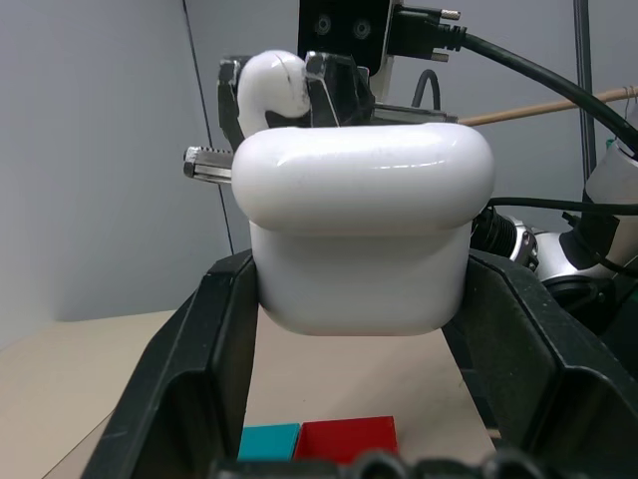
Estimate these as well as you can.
The white case at pixel <363, 235> is how far from the camera? Answer in a sentence.
The distance between the lens and the white case at pixel <363, 235> is 3.0 inches.
How far is the white case at pixel <363, 235> from pixel <317, 98>? Answer in a sentence.
Pixel <317, 98> lies at a distance from the white case at pixel <363, 235> of about 1.5 inches.
Quick one: depth of pixel <566, 255>? Answer in a sentence.
From where the picture was taken, pixel <566, 255> is about 11.4 inches away.
depth from camera for pixel <506, 329>
Answer in a sentence.
The picture puts pixel <506, 329> at a depth of 2.8 inches.
Tell me the distance between pixel <506, 329> and pixel <343, 428>. Answer in a sentence.
The real-world distance between pixel <506, 329> and pixel <343, 428> is approximately 10.3 inches.
Calculate the distance from pixel <514, 339> to pixel <319, 100>. Answer in a sentence.
Pixel <514, 339> and pixel <319, 100> sit about 2.7 inches from each other.
Estimate the distance that separates pixel <566, 255> and pixel <206, 160>. Answer in a sentence.
Pixel <566, 255> and pixel <206, 160> are 10.7 inches apart.
